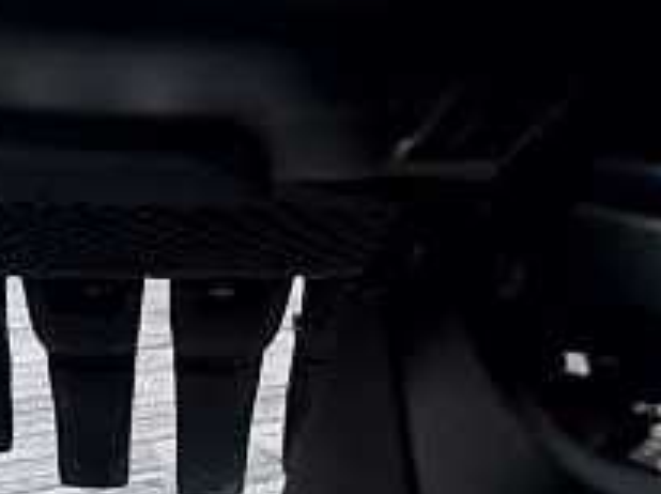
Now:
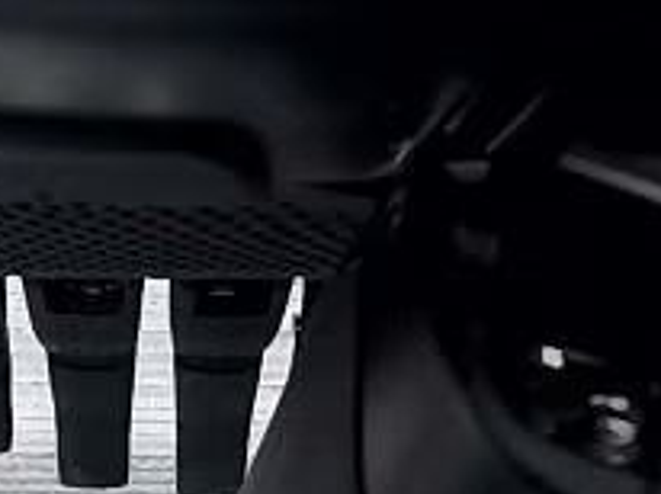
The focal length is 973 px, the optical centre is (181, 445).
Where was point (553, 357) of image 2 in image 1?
on the gripper
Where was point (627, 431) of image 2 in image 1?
on the gripper
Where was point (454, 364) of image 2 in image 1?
on the gripper
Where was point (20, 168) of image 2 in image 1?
on the gripper
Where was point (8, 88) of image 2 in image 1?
on the gripper
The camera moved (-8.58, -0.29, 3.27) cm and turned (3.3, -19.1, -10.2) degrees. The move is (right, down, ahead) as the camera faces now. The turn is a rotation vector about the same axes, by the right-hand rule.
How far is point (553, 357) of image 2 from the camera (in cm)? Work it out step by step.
Match in image 1: it moves with the camera, so can't triangulate
Depth by eye ≈ 5.3 cm
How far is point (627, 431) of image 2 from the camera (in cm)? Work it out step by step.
Match in image 1: it moves with the camera, so can't triangulate
Depth by eye ≈ 5.2 cm
